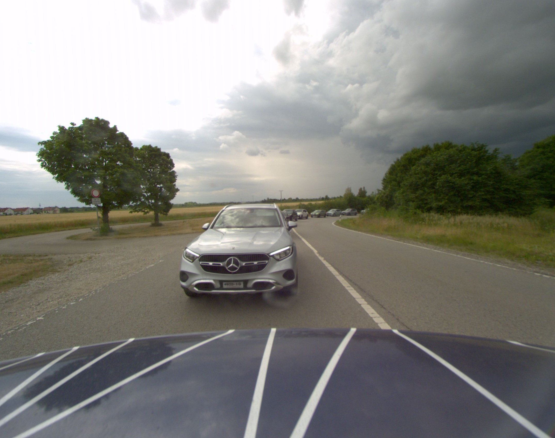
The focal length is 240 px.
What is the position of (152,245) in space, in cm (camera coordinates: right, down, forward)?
(-615, 131, 1157)

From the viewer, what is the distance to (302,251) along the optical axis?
887cm

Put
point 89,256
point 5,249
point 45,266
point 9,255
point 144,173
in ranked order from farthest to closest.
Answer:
point 144,173, point 5,249, point 9,255, point 89,256, point 45,266

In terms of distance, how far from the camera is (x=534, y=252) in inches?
315

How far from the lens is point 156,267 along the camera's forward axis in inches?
276

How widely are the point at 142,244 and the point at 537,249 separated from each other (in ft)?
54.7

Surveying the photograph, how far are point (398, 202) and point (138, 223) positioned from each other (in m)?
30.2

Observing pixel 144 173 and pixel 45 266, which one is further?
pixel 144 173

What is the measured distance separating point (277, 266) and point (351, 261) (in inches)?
168

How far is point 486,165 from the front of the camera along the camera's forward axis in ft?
58.0

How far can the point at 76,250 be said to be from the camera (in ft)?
36.4

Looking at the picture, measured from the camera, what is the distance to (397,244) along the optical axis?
1060 cm

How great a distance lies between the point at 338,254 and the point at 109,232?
1753 centimetres

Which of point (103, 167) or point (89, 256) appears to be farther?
point (103, 167)

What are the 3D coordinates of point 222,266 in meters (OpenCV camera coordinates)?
(-0.77, 0.66, 3.30)

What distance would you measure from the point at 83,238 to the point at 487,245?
73.5ft

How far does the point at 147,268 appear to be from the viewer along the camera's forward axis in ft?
23.5

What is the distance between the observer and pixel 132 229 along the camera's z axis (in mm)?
21729

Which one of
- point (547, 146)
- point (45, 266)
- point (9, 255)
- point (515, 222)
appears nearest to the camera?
point (45, 266)

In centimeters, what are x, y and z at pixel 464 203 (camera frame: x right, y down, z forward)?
(1408, -120, 1800)

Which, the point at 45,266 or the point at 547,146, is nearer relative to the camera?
the point at 45,266

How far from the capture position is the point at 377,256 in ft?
26.1

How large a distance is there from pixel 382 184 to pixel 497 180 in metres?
15.2
